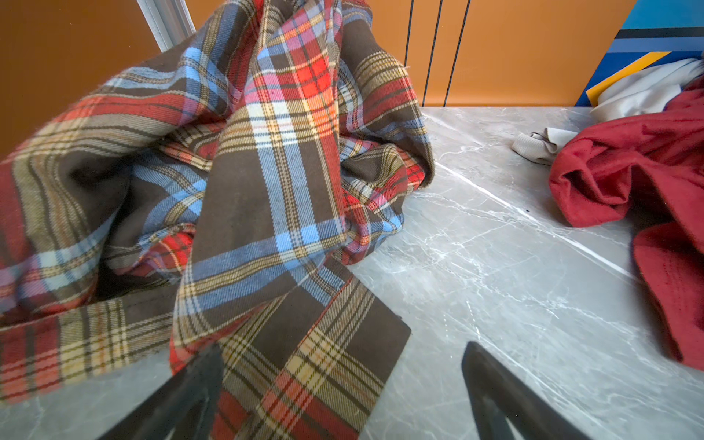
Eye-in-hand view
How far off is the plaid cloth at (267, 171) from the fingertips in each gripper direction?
0.036 m left, 0.052 m up, 0.056 m forward
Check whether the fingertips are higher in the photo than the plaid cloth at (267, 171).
no
